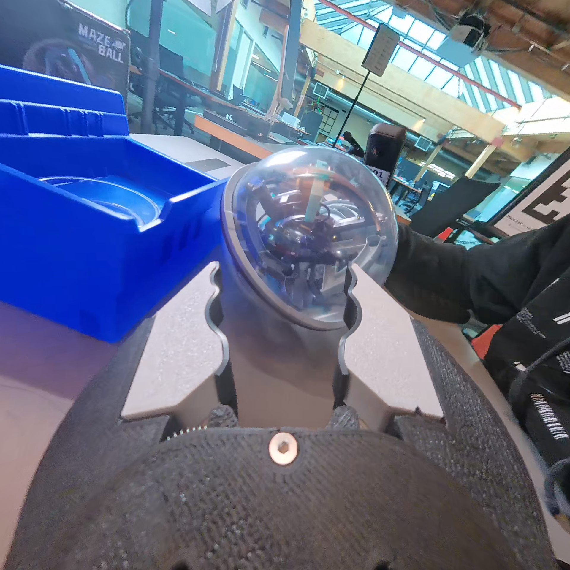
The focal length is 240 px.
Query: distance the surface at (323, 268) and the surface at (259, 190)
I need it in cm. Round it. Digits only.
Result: 7
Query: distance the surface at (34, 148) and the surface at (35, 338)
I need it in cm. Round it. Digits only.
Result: 22
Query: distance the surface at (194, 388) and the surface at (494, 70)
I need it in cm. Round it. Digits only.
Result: 730
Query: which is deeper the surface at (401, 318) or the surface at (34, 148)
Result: surface at (34, 148)
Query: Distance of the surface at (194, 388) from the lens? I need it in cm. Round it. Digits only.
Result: 7
